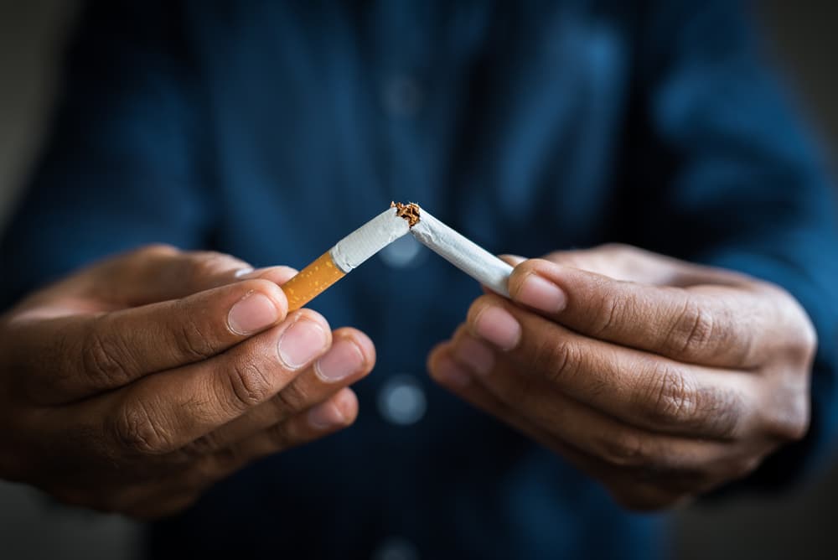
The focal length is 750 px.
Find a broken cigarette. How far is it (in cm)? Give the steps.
Pixel: (387, 235)
Edge pixels: (281, 286), (508, 264)
Span in the image = √((508 - 281)² + (286 - 264)²) = 228 px
True span ≈ 6.5 cm
Distance from the camera = focal length × true span / span in the image = 750 × 6.5 / 228 = 21.4 cm
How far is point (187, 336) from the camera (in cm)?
19.8
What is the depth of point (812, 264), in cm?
27.7
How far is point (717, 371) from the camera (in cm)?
22.6
